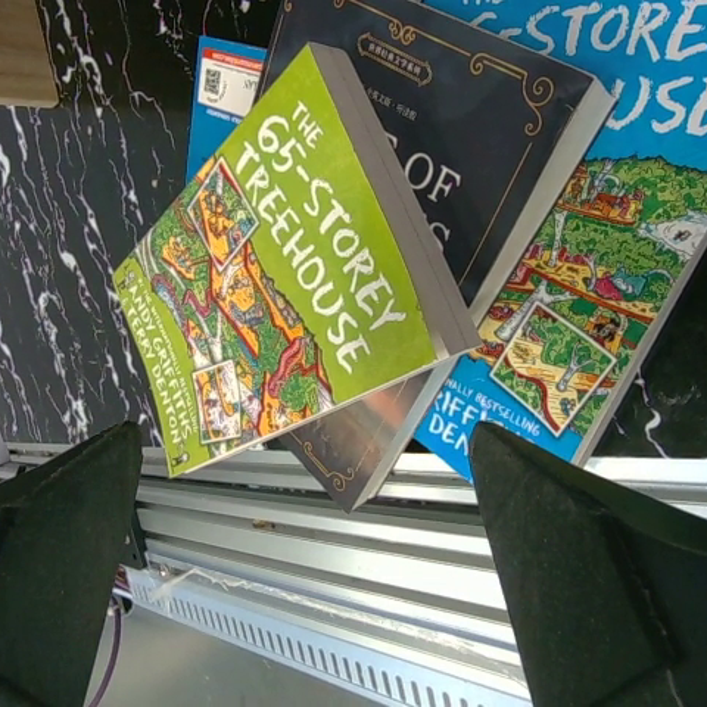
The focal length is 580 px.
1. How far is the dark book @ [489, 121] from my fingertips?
12 cm.
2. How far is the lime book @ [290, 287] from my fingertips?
11 cm.
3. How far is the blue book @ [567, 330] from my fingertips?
12 cm.
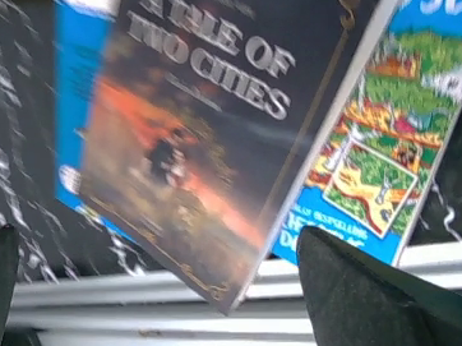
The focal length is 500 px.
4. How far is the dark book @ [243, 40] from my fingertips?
14 cm.
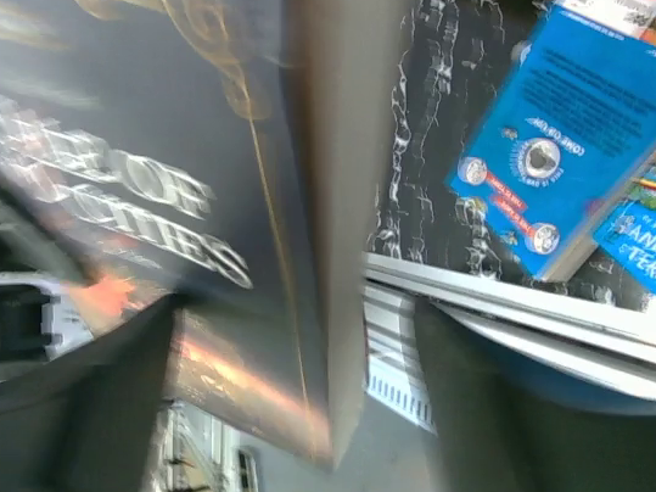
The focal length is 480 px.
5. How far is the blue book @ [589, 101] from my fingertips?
30 cm.
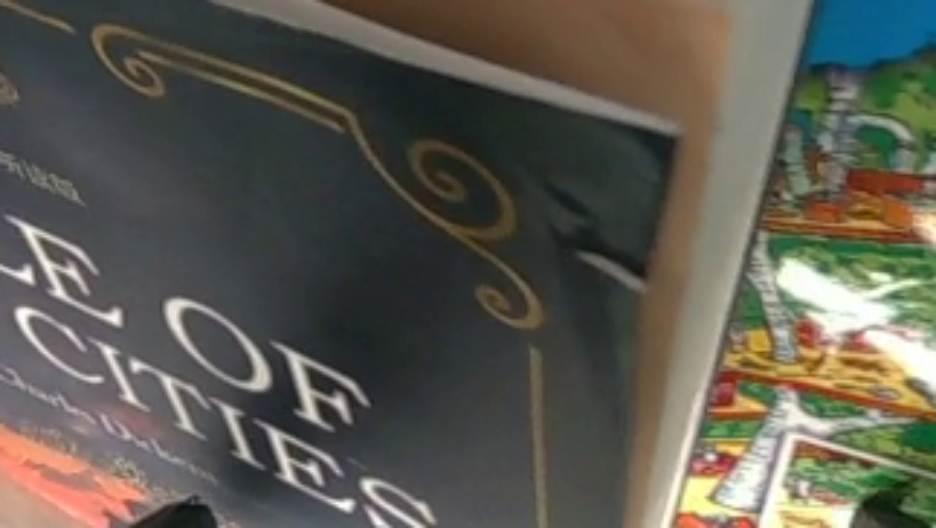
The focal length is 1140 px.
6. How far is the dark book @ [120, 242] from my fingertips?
7 cm.
